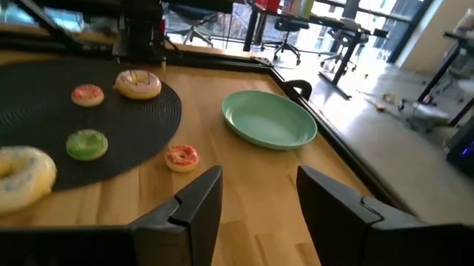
**Question:** Along the gripper's pointing direction, would the green donut near 86,143 lie beyond a 300 mm advance? Answer yes or no.
**Answer:** no

**Question:** What's the forward offset of the small red-pink donut near 181,157 from the fingertips along the tool axis? A rough figure will do.
**Answer:** 221 mm

**Question:** The green donut near 86,143 right of the gripper? Answer yes or no.
**Answer:** no

**Question:** To center the gripper on the small red-pink donut near 181,157, go left or right?
**Answer:** left

